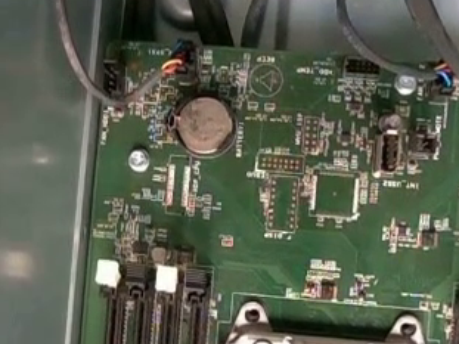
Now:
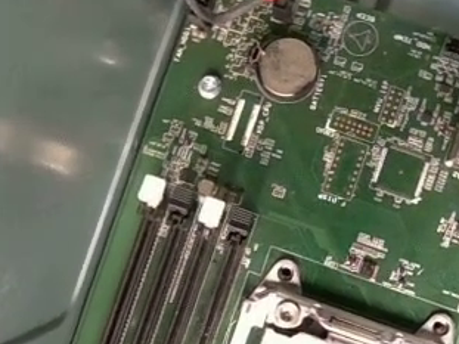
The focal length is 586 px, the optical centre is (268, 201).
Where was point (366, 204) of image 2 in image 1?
[310, 232]
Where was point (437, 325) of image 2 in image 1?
[404, 327]
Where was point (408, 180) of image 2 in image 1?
[343, 200]
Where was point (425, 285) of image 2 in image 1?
[384, 293]
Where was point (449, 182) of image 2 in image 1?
[381, 191]
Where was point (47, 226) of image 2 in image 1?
[13, 338]
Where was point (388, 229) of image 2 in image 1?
[337, 249]
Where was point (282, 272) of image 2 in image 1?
[249, 314]
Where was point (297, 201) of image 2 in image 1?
[246, 245]
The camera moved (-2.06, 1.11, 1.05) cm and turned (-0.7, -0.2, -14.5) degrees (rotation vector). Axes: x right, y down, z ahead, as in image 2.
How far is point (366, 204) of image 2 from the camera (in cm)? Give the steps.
Same point in image 1: (310, 232)
Lens distortion: small
Corrected for the turn = (310, 232) rotated by (0.7, 0.2, 14.5) degrees = (304, 235)
Disparity in x = 304 - 366 = -62 px
Pixels from centre = 304 - 268 = 36 px
Depth = (focal length * move right - pixels from centre * move ahead) / disparity = (586 * (-2.06) - 36 * 1.05) / (-62) = (-1207.16 - 37.8) / (-62) = -1244.96 / (-62) = 20.1 cm
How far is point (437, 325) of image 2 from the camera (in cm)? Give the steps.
Same point in image 1: (404, 327)
Lens distortion: small
Corrected for the turn = (404, 327) rotated by (0.7, 0.2, 14.5) degrees = (371, 350)
Disparity in x = 371 - 437 = -66 px
Pixels from centre = 371 - 268 = 103 px
Depth = (focal length * move right - pixels from centre * move ahead) / disparity = (586 * (-2.06) - 103 * 1.05) / (-66) = (-1207.16 - 108.15) / (-66) = -1315.31 / (-66) = 19.9 cm
